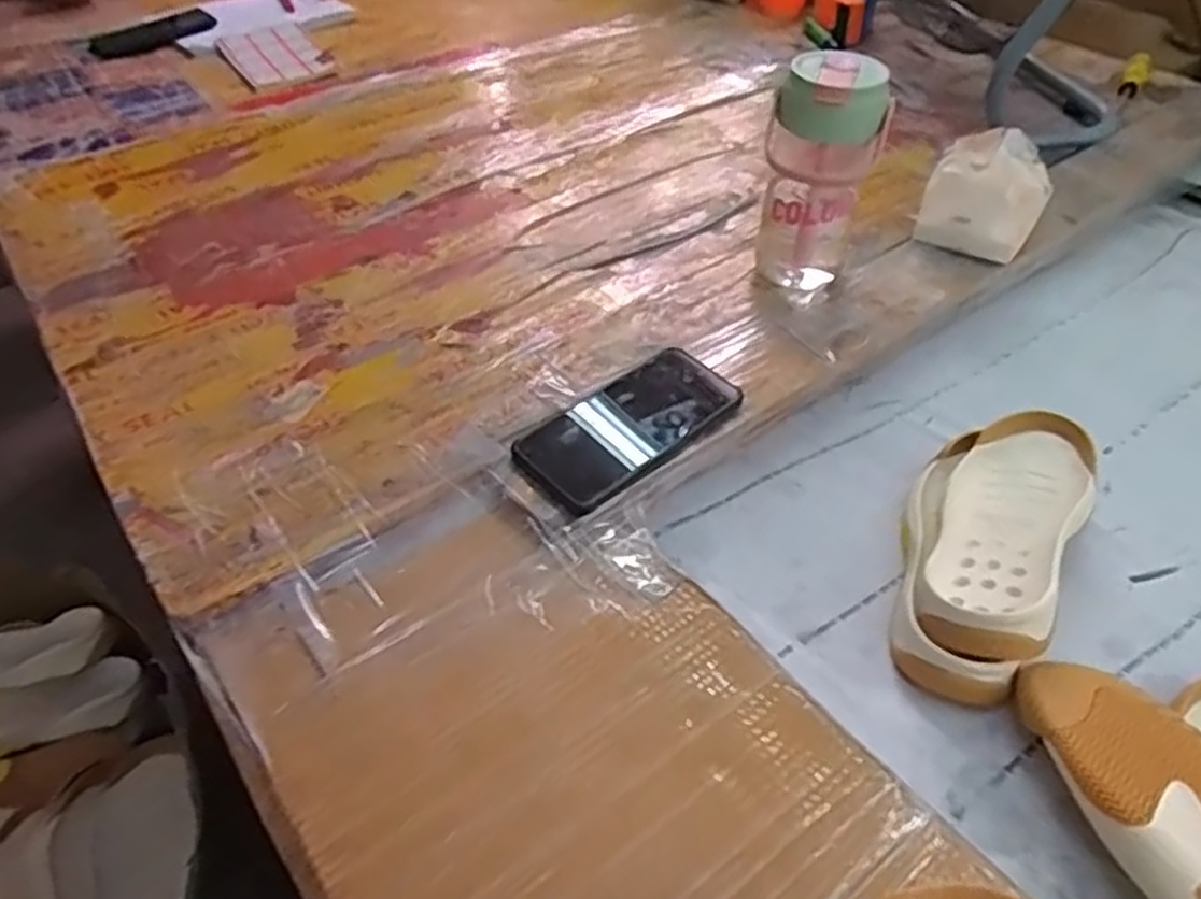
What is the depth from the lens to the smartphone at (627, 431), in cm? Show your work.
Edges: (539, 484), (713, 371)
Real size across the line of sight ≈ 15.0 cm
Size in the image = √((713 − 539)² + (484 − 371)²) = 207 px
Focal length ≈ 820 px
Distance from the camera = focal length × real size / size in the image = 820 × 15.0 / 207 = 59.4 cm
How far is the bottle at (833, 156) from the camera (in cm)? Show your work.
Edges: (849, 51), (788, 288)
Real size across the line of sight ≈ 21.1 cm
Size in the image = √((849 − 788)² + (288 − 51)²) = 245 px
Distance from the camera = focal length × real size / size in the image = 820 × 21.1 / 245 = 70.6 cm
